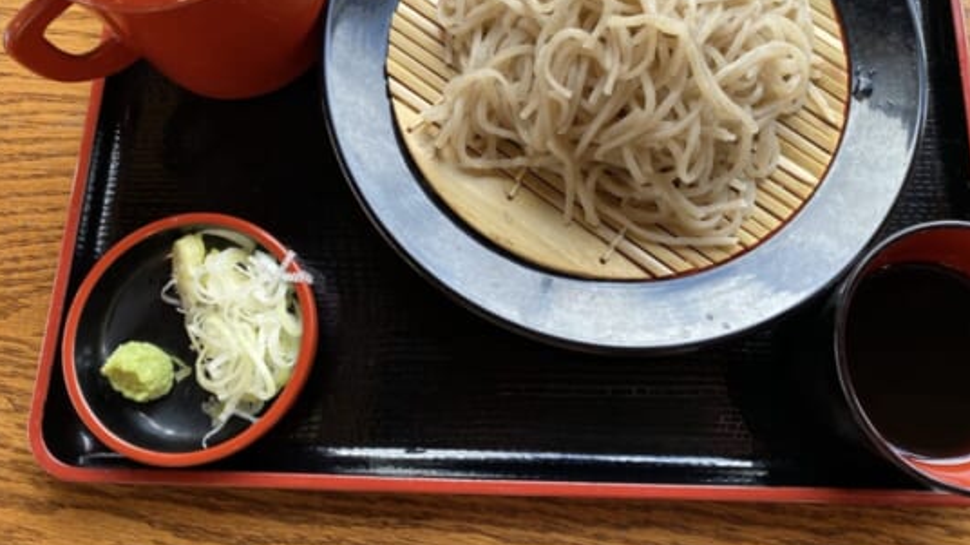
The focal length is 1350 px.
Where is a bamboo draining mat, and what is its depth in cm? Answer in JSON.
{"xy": [542, 194], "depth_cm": 53.2}
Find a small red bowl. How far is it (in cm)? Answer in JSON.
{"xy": [163, 326], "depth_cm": 52.5}
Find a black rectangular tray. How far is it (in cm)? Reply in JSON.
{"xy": [437, 348], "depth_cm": 53.7}
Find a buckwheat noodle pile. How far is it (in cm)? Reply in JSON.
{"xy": [625, 51], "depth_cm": 51.8}
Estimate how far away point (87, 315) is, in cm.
51.5
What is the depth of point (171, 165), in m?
0.563
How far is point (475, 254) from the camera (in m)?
0.514
